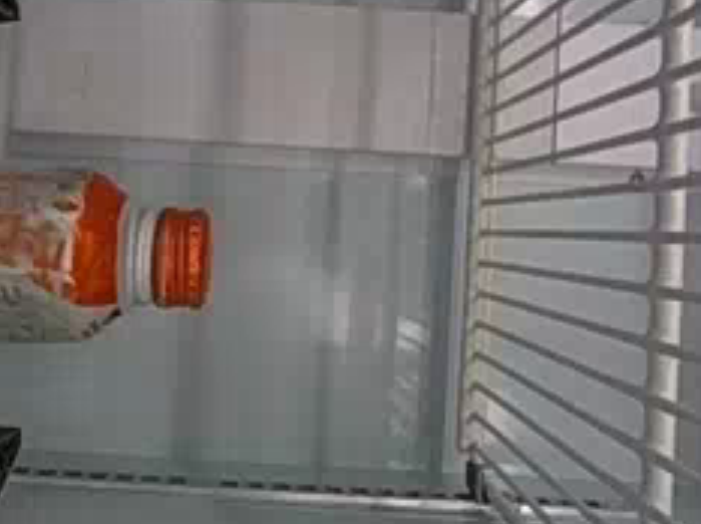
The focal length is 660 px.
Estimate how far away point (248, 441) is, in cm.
39.5
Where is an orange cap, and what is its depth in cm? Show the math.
Pixel: (182, 248)
Endpoints: (182, 212), (182, 305)
Size in pixels = 305 − 212 = 93 px
Actual size ≈ 3.4 cm
Depth = focal length × actual size ÷ size in pixels = 660 × 3.4 ÷ 93 = 24.1 cm
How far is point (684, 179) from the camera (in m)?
0.195
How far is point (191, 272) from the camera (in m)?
0.234
